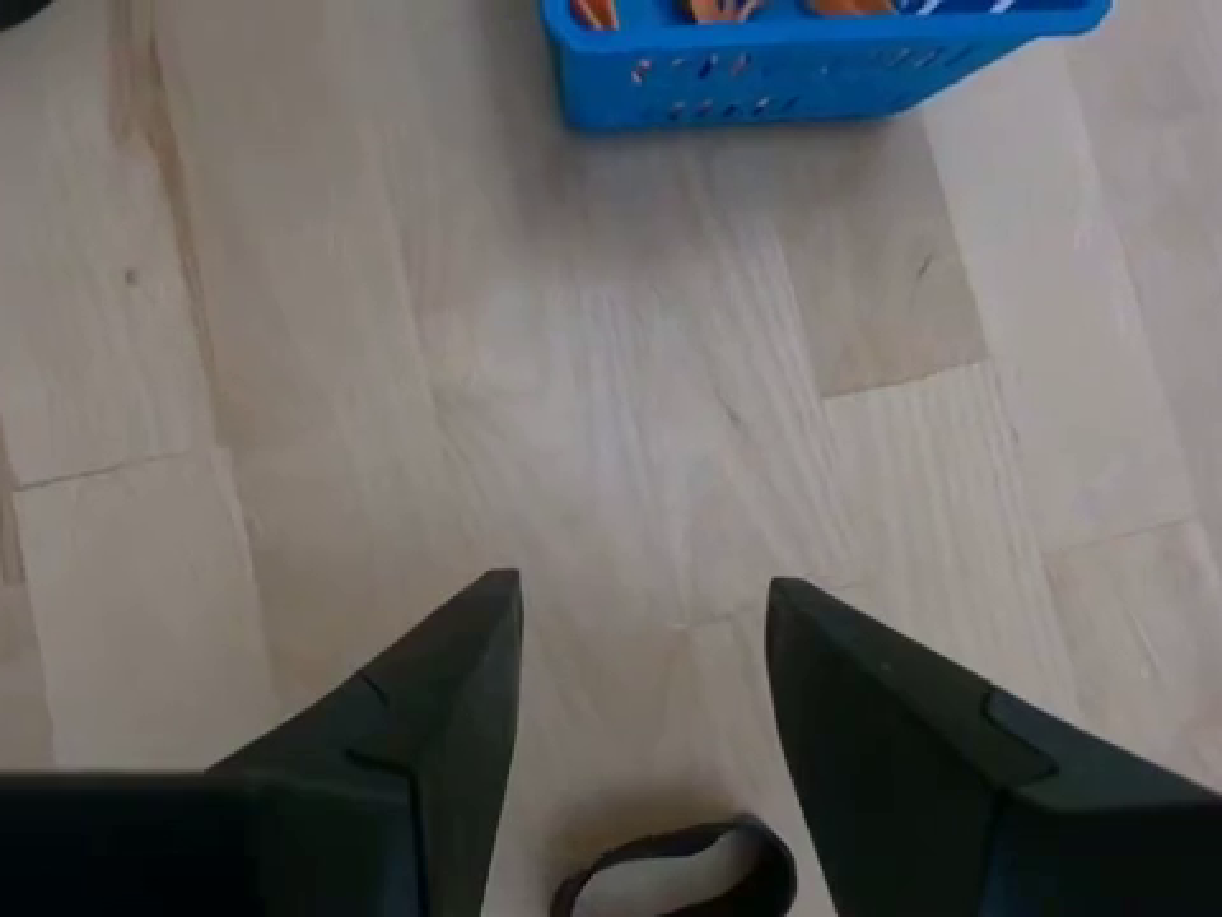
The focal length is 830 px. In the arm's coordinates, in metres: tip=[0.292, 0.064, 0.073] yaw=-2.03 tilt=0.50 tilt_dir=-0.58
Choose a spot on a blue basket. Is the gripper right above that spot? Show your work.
Blue basket: at (800, 64)
Spot straight below the gripper: (593, 595)
Error right in the picture ≈ 0.039 m
Error up in the picture ≈ 0.109 m
Picture right, in the arm's axes = (cos(yaw), sin(yaw)) = (cos(-2.03), sin(-2.03)) = (-0.443, -0.896)
Picture up, in the arm's axes = (-sin(yaw), cos(yaw)) = (0.896, -0.443)
Move = error right * picture right + error up * picture up = 0.039 * (-0.443, -0.896) + 0.109 * (0.896, -0.443) = (0.080, -0.083) m
Target = tip + move = (0.292, 0.064) + (0.080, -0.083) = (0.372, -0.019) m
Length of the move = sqrt(0.080^2 + (-0.083)^2) = 0.115 m
Lined up (within 0.02 m)? 0.115 >= 0.02, so no
